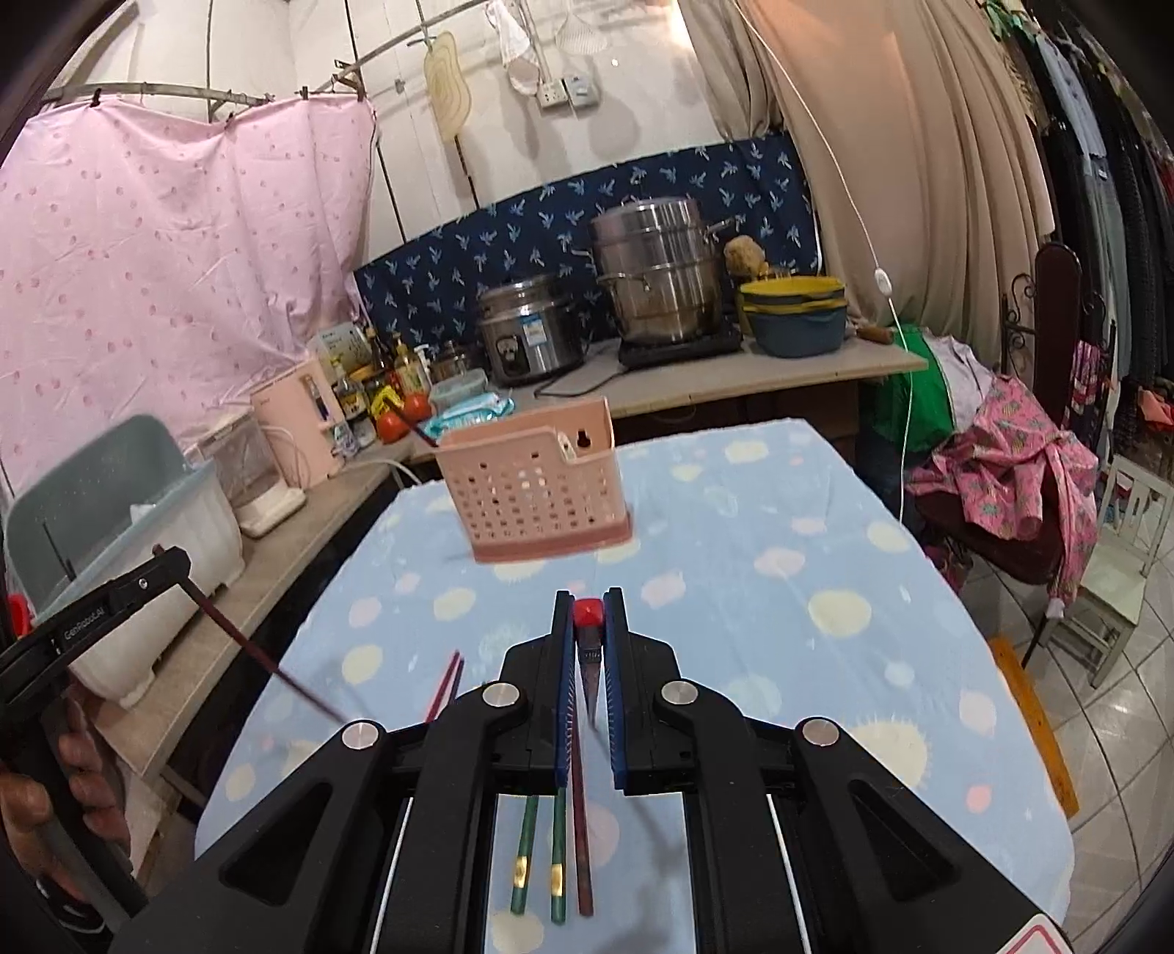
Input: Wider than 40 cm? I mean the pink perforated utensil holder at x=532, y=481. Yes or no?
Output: No
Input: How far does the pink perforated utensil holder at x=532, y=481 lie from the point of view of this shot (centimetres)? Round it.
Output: Estimated at 46 cm.
